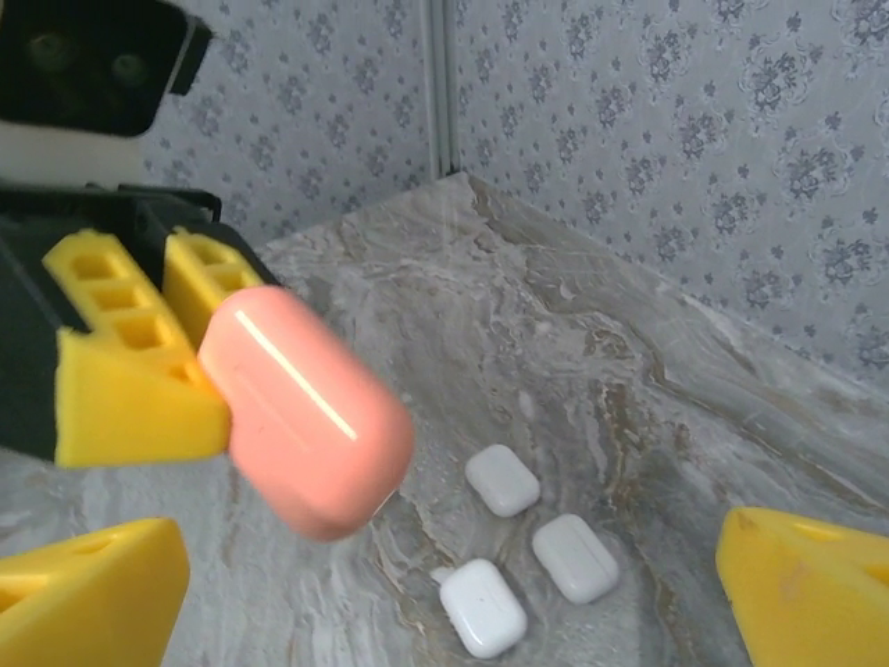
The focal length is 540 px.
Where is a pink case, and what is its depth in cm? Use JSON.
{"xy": [322, 437], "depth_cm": 11.4}
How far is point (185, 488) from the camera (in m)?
0.46
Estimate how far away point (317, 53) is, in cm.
72.4
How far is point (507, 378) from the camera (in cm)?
53.5
